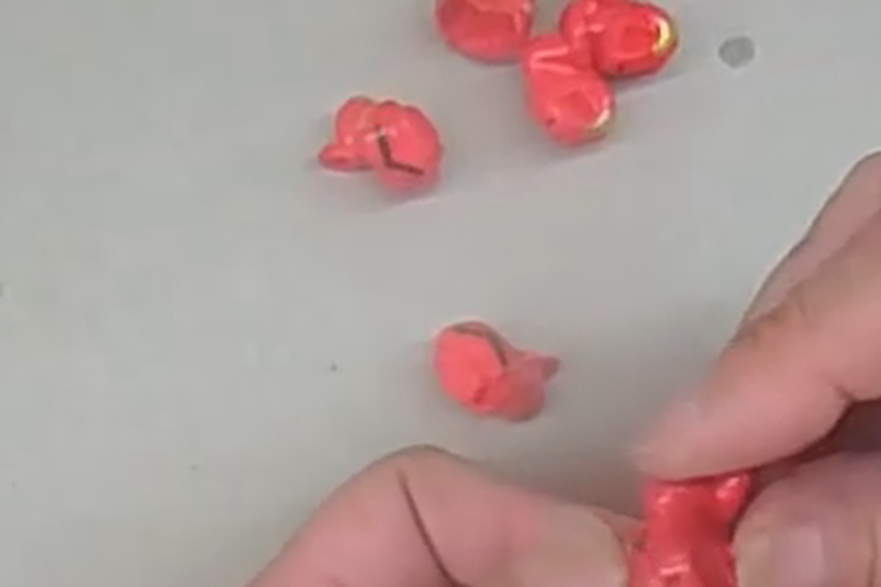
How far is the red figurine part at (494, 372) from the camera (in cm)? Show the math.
Edge pixels: (433, 345), (546, 402)
Physical size ≈ 2.2 cm
Size in pixels = √((546 - 433)² + (402 - 345)²) = 127 px
Focal length ≈ 1410 px
Depth = focal length · physical size / size in pixels = 1410 · 2.2 / 127 = 24.4 cm
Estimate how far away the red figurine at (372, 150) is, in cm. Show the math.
Edge pixels: (330, 128), (442, 161)
Physical size ≈ 2.1 cm
Size in pixels = √((442 - 330)² + (161 - 128)²) = 117 px
Depth = focal length · physical size / size in pixels = 1410 · 2.1 / 117 = 25.3 cm
